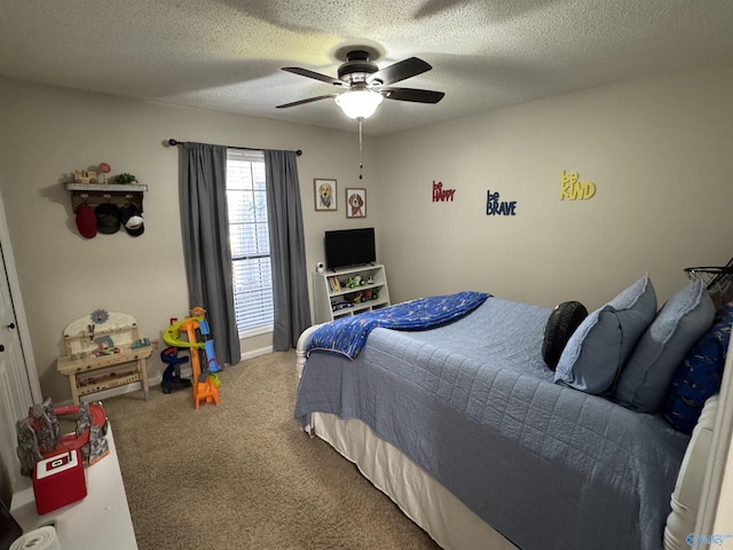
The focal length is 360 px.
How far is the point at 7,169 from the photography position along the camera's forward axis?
8.25 feet

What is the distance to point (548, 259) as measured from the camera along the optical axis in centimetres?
318

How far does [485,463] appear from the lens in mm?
1460

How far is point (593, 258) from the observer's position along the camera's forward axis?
9.52 feet

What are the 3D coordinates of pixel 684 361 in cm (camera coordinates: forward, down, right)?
(120, 29, 107)

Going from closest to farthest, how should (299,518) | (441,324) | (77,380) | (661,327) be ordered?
(661,327) → (299,518) → (441,324) → (77,380)

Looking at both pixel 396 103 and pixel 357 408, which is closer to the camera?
pixel 357 408

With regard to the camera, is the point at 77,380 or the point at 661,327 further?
the point at 77,380

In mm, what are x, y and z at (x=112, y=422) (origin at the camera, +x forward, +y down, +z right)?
(2645, 1091, -1881)

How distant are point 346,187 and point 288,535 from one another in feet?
11.5

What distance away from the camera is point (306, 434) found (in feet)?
8.13

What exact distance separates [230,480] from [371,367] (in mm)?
1063

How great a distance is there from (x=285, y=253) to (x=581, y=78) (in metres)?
2.98

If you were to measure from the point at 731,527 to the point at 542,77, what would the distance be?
9.19 ft

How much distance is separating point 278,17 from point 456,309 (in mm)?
2018

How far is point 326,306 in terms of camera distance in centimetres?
407

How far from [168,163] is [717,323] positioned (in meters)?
3.72

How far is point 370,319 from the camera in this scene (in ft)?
7.52

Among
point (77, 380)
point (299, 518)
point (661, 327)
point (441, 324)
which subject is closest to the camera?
point (661, 327)

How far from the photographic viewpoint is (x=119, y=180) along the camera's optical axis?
285cm

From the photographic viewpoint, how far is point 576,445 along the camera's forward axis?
1.23 meters

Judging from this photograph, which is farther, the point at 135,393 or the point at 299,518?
the point at 135,393

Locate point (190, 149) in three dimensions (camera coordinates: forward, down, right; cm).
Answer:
(318, -112, -157)
